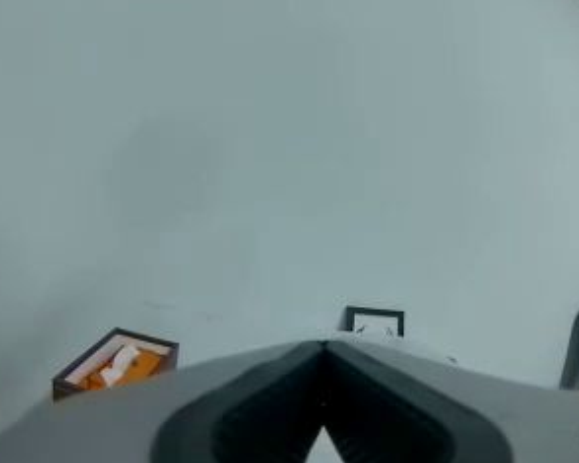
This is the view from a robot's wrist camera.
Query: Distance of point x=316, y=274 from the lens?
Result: Approximately 63.2 centimeters.
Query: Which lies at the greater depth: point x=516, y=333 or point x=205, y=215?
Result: Point x=516, y=333.
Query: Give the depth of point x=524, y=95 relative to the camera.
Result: Approximately 73.3 centimeters.
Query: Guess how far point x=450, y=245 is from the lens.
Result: Approximately 69.5 centimeters.
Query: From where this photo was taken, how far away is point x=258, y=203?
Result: Approximately 60.0 centimeters.
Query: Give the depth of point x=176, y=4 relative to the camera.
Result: Approximately 53.2 centimeters.
